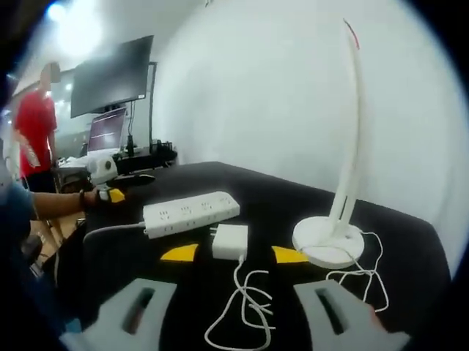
The real width of the lamp plug @ (230, 241) is roughly 5.0 cm.
In camera coordinates, the lamp plug @ (230, 241) has a depth of 21.5 cm.
Of the black tabletop @ (278, 208) and the power strip @ (191, 213), the more remote from the camera is the black tabletop.
